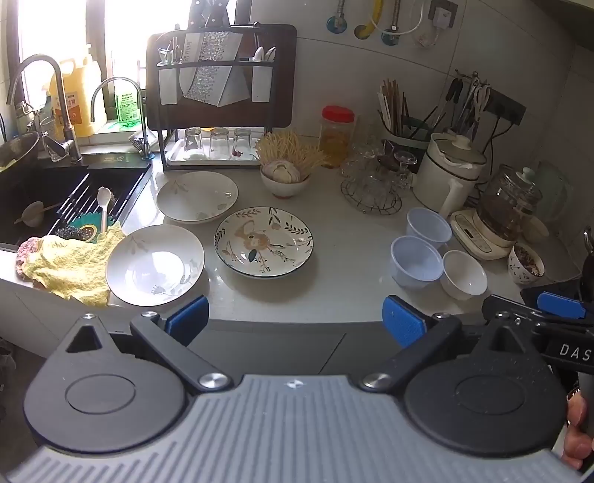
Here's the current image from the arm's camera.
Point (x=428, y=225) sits 0.632m from the camera.
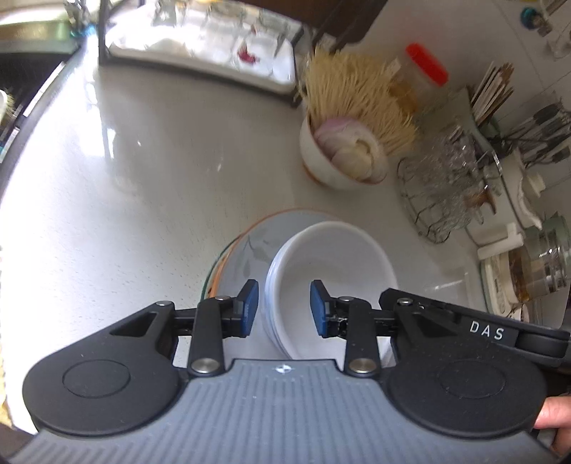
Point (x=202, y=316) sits 0.087m from the camera.
